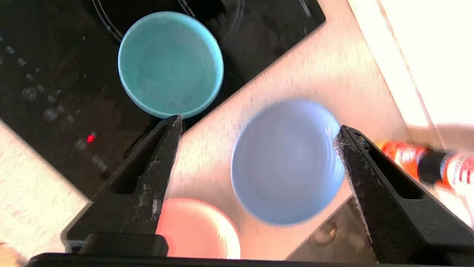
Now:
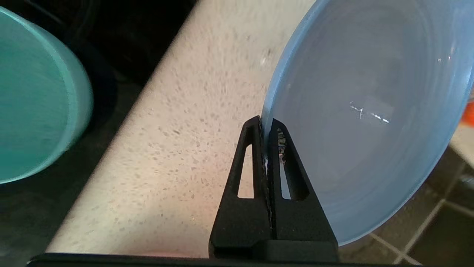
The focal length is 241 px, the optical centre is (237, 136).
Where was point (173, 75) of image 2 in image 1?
[251, 92]
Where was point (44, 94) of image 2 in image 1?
[181, 76]
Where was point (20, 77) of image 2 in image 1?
[174, 63]
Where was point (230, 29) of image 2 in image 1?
[290, 79]
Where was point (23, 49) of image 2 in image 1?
[184, 49]
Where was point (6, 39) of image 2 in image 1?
[180, 42]
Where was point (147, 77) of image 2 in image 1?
[236, 88]
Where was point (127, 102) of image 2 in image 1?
[220, 98]
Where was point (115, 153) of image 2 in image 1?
[200, 127]
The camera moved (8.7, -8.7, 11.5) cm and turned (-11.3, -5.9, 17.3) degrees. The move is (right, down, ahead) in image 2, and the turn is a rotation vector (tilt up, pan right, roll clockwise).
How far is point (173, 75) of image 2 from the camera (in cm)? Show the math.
Match in image 1: (251, 92)
Lens distortion: small
Corrected for the turn = (251, 92) rotated by (11.3, 5.9, -17.3) degrees = (255, 34)
Shift in x = 255 - 173 = 82 px
Pixels from centre = 255 - 237 = 18 px
Depth = (focal length · move right - pixels from centre · move ahead) / shift = (241 · 8.7 - 18 · 11.5) / 82 = (2096.7 - 207) / 82 = 1889.7 / 82 = 23.0 cm
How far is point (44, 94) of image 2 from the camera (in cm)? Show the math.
Match in image 1: (181, 76)
Lens distortion: small
Corrected for the turn = (181, 76) rotated by (11.3, 5.9, -17.3) degrees = (180, 42)
Shift in x = 180 - 44 = 136 px
Pixels from centre = 180 - 237 = -57 px
Depth = (focal length · move right - pixels from centre · move ahead) / shift = (241 · 8.7 - (-57) · 11.5) / 136 = (2096.7 - (-655.5)) / 136 = 2752.2 / 136 = 20.2 cm
